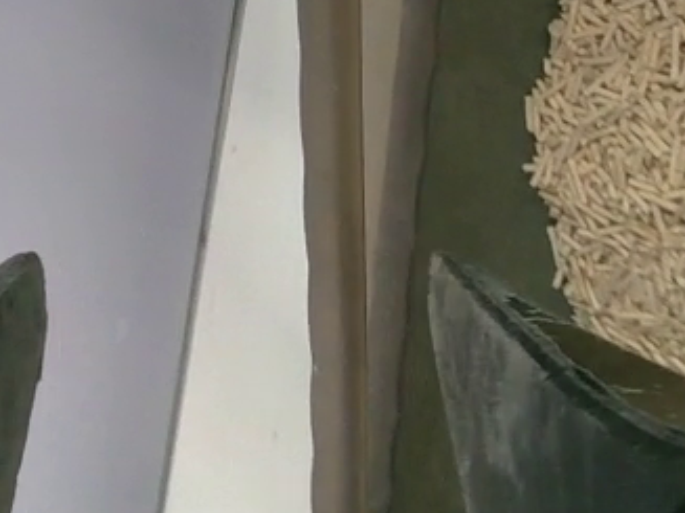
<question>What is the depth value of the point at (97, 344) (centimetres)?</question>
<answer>46.5 cm.</answer>
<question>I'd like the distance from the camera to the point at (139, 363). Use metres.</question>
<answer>It's 0.481 m away.</answer>
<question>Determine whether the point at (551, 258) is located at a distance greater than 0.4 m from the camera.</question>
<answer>no</answer>
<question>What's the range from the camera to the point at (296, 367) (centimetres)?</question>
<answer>I'd say 31.9 cm.</answer>
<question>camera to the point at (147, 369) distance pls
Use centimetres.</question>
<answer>I'd say 48.5 cm.</answer>
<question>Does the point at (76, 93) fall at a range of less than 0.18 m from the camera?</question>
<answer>no</answer>
